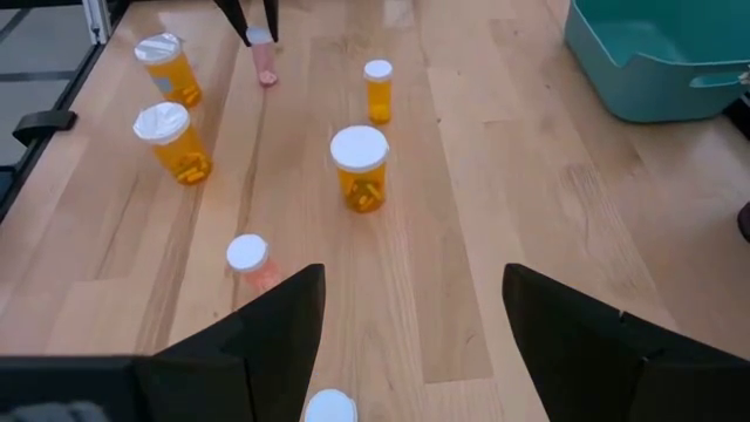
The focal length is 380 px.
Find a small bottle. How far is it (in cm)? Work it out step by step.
Pixel: (249, 258)
Edge pixels: (242, 274), (268, 251)
Apparent size = √((268 - 242)² + (274 - 251)²) = 35 px
Real size ≈ 2.3 cm
Distance from the camera = focal length · real size / apparent size = 380 · 2.3 / 35 = 25.0 cm
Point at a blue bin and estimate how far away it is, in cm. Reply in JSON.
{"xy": [660, 48], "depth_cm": 45.2}
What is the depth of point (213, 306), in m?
0.30
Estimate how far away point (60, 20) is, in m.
0.55
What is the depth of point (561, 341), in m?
0.08
